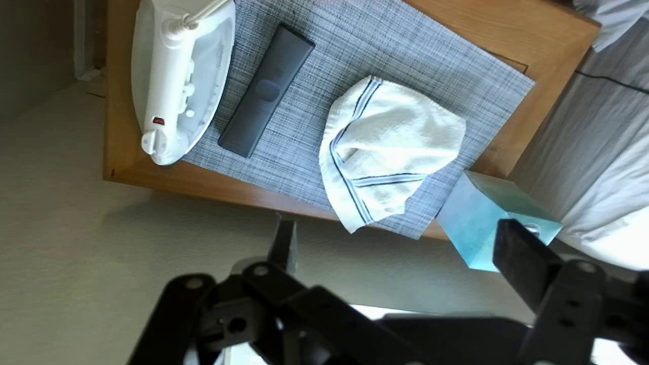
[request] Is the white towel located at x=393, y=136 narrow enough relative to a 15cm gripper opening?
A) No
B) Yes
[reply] A
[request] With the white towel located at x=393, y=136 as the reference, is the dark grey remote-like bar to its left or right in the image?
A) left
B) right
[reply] A
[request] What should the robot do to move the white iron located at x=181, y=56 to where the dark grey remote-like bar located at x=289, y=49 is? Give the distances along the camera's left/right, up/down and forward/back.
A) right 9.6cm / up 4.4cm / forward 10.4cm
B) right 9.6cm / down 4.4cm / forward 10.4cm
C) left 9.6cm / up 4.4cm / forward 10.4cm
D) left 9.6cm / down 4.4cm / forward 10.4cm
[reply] A
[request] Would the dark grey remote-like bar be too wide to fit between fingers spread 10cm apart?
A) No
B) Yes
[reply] A
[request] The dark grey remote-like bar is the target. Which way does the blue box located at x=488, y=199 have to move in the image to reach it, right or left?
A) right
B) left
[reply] B
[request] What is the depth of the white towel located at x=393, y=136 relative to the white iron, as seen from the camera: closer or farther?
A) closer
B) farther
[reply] B
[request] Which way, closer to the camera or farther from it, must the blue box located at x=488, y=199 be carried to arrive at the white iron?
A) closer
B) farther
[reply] A
